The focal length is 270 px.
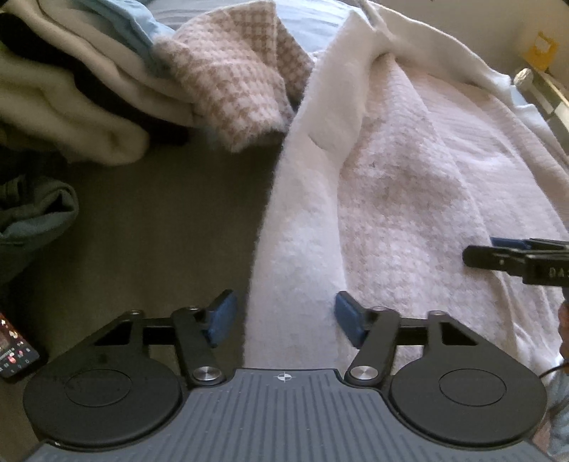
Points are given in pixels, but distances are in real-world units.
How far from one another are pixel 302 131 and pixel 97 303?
0.229 metres

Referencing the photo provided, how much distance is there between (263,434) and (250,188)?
0.686 ft

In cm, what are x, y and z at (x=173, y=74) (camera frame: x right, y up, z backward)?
(-8.3, 11.7, -15.8)

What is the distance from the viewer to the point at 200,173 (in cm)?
23.6

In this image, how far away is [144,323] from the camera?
0.088 m

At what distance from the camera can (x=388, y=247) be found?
0.718 feet

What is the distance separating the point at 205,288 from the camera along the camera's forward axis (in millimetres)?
190

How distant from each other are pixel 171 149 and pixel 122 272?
0.133m

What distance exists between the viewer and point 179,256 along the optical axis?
7.85 inches

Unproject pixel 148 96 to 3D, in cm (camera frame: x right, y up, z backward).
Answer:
(-12.3, 12.2, -19.2)

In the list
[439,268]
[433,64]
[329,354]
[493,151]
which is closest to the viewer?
[329,354]

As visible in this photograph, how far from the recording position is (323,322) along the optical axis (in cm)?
15.9

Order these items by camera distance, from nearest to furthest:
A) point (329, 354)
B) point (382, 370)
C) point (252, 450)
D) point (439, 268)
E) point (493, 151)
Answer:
point (252, 450), point (382, 370), point (329, 354), point (439, 268), point (493, 151)

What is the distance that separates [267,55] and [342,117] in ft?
0.344

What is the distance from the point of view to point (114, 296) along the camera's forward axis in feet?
0.579

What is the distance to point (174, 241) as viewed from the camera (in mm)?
204

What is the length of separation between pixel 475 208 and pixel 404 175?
86mm

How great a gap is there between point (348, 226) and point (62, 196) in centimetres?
23.9

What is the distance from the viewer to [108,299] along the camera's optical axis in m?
0.175

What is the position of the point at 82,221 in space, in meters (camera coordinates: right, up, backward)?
(-0.194, 0.011, -0.199)

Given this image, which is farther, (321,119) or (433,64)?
(433,64)

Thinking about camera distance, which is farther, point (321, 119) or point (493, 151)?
point (493, 151)

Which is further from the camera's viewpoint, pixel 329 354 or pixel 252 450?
pixel 329 354
